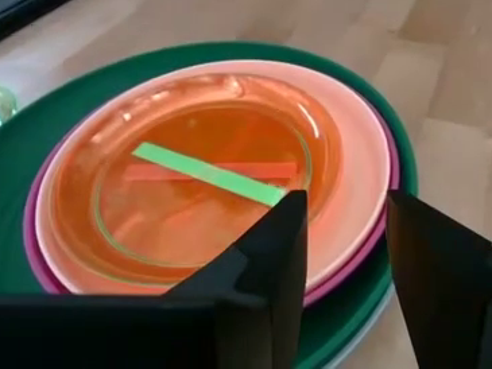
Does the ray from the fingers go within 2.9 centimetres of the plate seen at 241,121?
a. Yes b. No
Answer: b. No
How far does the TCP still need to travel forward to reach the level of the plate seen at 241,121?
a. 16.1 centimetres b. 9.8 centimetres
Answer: a. 16.1 centimetres
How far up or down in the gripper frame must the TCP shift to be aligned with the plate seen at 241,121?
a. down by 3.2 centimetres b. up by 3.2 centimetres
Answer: a. down by 3.2 centimetres
